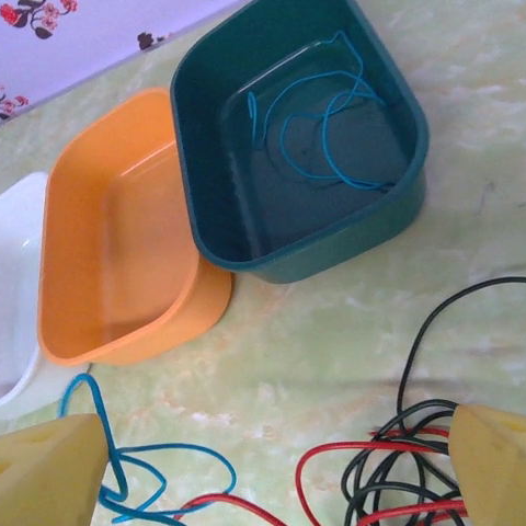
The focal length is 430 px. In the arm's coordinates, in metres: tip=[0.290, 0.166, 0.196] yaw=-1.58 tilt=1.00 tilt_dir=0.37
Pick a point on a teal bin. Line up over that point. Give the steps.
Teal bin: at (274, 224)
Spot straight below the gripper: (435, 453)
Offset right in the picture ≈ -0.095 m
Offset up in the picture ≈ 0.174 m
Picture right, in the arm's axes = (cos(yaw), sin(yaw)) = (cos(-1.58), sin(-1.58)) = (-0.009, -1.000)
Picture up, in the arm's axes = (-sin(yaw), cos(yaw)) = (1.000, -0.009)
Move = offset right × picture right + offset up × picture up = -0.095 × (-0.009, -1.000) + 0.174 × (1.000, -0.009) = (0.175, 0.093) m
New position = tip + move = (0.290, 0.166) + (0.175, 0.093) = (0.465, 0.259) m
Length of the move = √(0.175² + 0.093²) = 0.198 m
Lined up before moving (within 0.02 m)? 0.198 ≥ 0.02, so no
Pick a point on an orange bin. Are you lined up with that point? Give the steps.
Orange bin: at (130, 290)
Spot straight below the gripper: (435, 453)
Offset right in the picture ≈ -0.248 m
Offset up in the picture ≈ 0.150 m
Picture right, in the arm's axes = (cos(yaw), sin(yaw)) = (cos(-1.58), sin(-1.58)) = (-0.009, -1.000)
Picture up, in the arm's axes = (-sin(yaw), cos(yaw)) = (1.000, -0.009)
Move = offset right × picture right + offset up × picture up = -0.248 × (-0.009, -1.000) + 0.150 × (1.000, -0.009) = (0.152, 0.247) m
New position = tip + move = (0.290, 0.166) + (0.152, 0.247) = (0.442, 0.413) m
Length of the move = √(0.152² + 0.247²) = 0.290 m
Lined up (within 0.02 m)? 0.290 ≥ 0.02, so no
